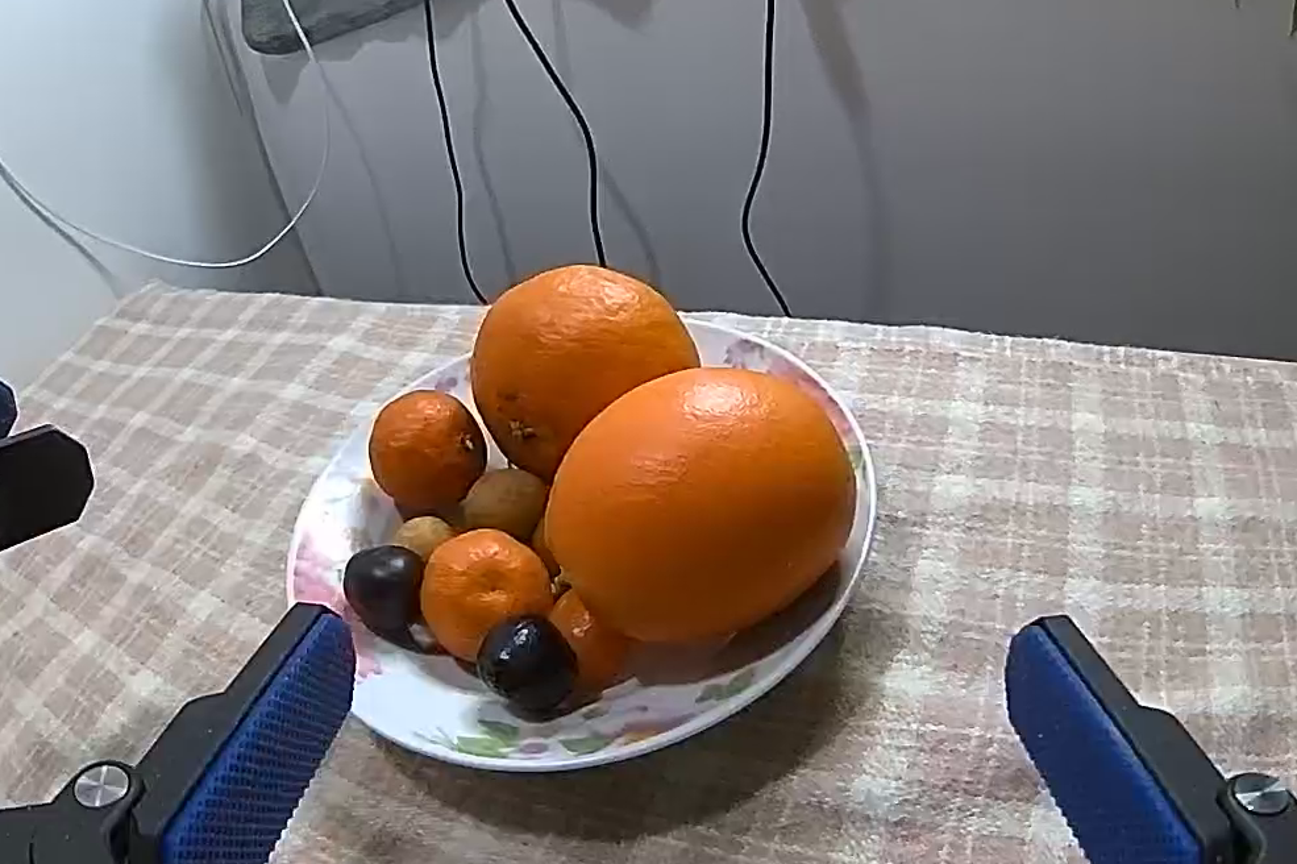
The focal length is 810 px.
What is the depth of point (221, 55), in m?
0.553
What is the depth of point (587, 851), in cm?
17.9
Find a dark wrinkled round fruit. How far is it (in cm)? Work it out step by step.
Pixel: (526, 660)
Opposite edges: (493, 628), (566, 701)
Apparent span = sqrt((566 - 493)^2 + (701 - 628)^2) = 103 px
Actual span: about 2.5 cm
Depth = focal length * actual span / apparent span = 810 * 2.5 / 103 = 19.7 cm
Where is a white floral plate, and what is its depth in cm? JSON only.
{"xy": [423, 701], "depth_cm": 19.2}
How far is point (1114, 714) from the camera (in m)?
0.081
